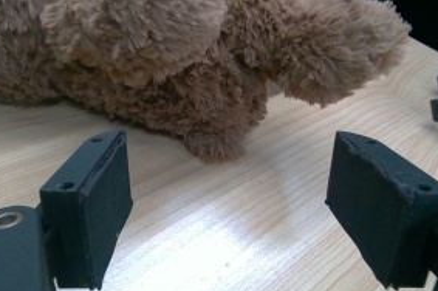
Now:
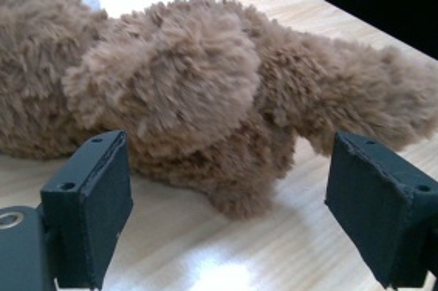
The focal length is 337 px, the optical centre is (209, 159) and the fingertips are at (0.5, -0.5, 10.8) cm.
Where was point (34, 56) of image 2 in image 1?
out of view
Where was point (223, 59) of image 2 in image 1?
out of view
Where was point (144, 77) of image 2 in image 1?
out of view
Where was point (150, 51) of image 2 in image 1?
out of view
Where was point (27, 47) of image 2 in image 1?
out of view
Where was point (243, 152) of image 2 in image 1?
[215, 90]
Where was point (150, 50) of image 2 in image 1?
out of view
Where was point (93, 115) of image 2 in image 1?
[70, 44]
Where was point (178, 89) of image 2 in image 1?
[149, 8]
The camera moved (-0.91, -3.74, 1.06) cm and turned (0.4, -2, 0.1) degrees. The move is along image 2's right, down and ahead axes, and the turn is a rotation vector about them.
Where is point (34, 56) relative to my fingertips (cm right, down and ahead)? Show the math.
Match in image 1: out of view, so can't triangulate
Estimated depth ~ 17.8 cm
Right of the camera = (x - centre x) * depth / focal length = (34 - 209) * 17.8 / 337 = -9.2 cm
Down from the camera = (y - centre y) * depth / focal length = (56 - 159) * 17.8 / 337 = -5.4 cm
From the fingertips = (right, down, depth) - fingertips = (-9.2, -5.4, 17.8) - (0.5, -0.5, 10.8) = (-9.7, -4.9, 7.0) cm
Between the fingers? no
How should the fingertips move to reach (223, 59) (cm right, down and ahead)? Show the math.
Match in image 1: out of view, so can't triangulate
Estimated depth ~ 14.2 cm
Right of the camera = (x - centre x) * depth / focal length = (223 - 209) * 14.2 / 337 = 0.6 cm
Down from the camera = (y - centre y) * depth / focal length = (59 - 159) * 14.2 / 337 = -4.2 cm
From the fingertips = (right, down, depth) - fingertips = (0.6, -4.2, 14.2) - (0.5, -0.5, 10.8) = (0.1, -3.7, 3.4) cm
Between the fingers? no
